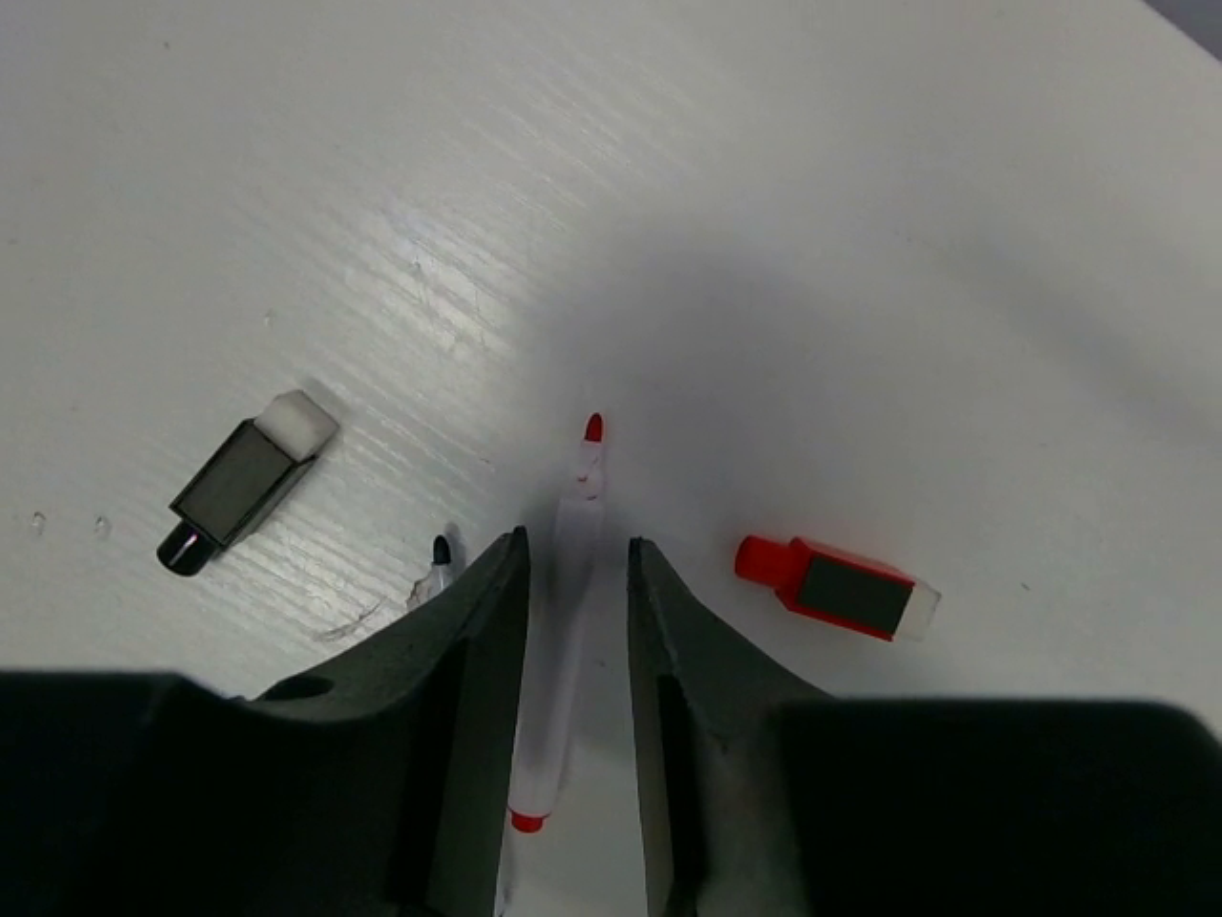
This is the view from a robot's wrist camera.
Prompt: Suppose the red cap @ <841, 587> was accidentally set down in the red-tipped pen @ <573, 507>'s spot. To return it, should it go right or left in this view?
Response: right

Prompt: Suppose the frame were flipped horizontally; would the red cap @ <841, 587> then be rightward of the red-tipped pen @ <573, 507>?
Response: no

